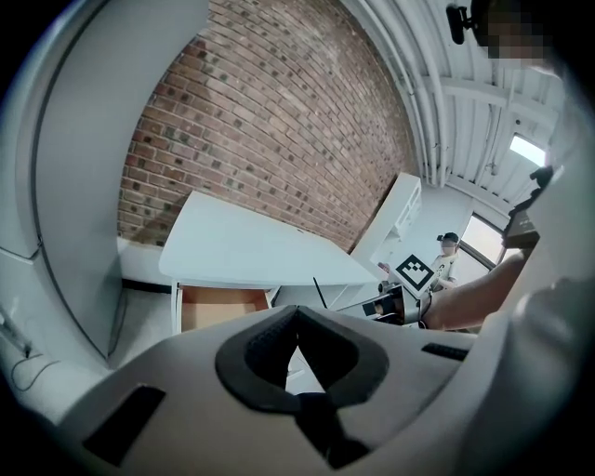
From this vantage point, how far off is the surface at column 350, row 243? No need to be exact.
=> 172cm.
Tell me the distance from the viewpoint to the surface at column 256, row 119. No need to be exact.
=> 59cm.
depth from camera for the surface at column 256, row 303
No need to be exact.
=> 52cm.
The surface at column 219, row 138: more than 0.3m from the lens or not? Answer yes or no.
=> Yes.
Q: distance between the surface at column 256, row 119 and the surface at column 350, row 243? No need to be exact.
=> 159cm.
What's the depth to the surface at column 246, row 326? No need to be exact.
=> 7cm.
